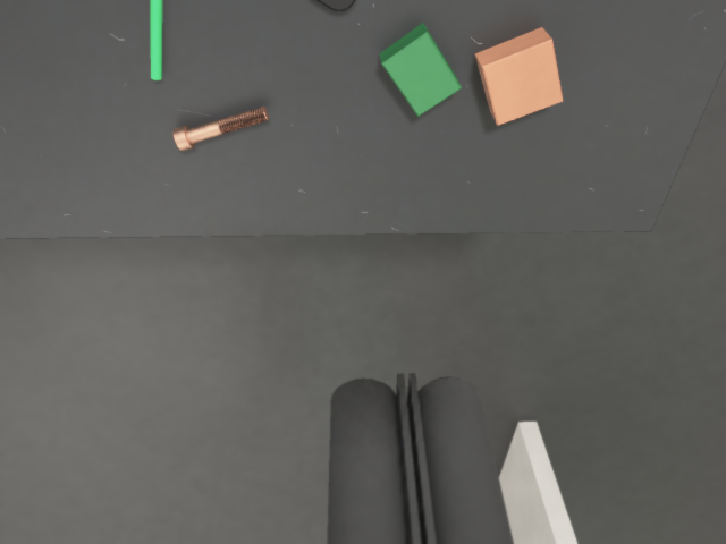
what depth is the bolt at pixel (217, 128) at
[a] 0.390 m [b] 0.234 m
[a]
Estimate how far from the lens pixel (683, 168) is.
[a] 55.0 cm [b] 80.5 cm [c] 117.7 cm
[c]
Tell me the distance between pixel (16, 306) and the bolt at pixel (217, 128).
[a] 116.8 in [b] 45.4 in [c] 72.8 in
[b]
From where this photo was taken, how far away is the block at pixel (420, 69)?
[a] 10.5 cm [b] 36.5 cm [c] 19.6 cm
[b]
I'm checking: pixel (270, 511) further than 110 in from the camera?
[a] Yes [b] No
[b]
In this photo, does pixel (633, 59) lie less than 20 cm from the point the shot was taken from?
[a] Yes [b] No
[b]
